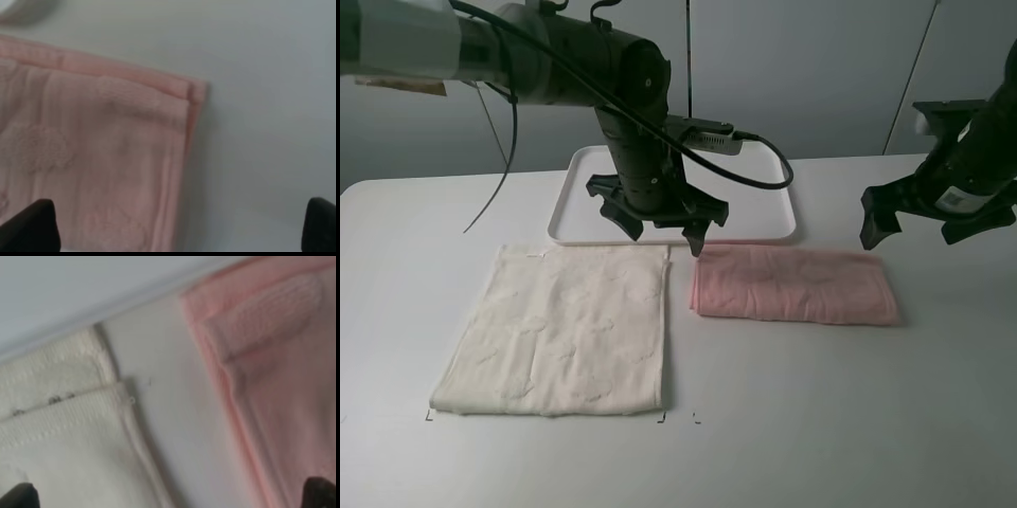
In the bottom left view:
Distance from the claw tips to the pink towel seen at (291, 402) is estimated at 0.086 meters.
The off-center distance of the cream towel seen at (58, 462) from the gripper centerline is 0.045 meters left.
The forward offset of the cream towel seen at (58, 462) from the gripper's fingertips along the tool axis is 0.050 meters.
